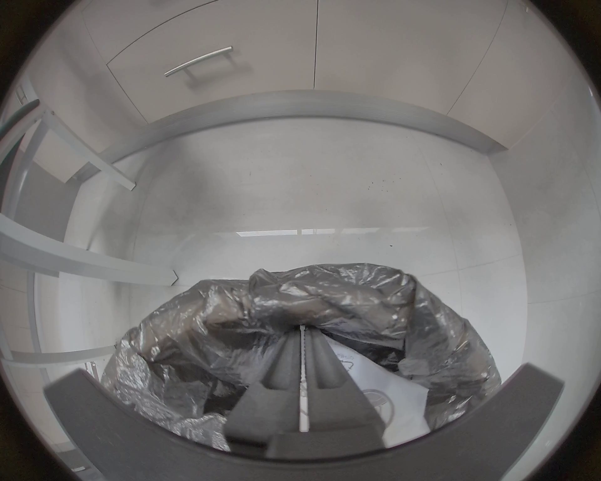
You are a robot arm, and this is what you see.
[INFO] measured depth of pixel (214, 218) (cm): 32
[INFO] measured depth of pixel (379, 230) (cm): 31
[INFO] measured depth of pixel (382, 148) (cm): 37
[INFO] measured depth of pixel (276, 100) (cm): 34
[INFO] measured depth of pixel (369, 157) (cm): 36
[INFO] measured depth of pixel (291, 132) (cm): 38
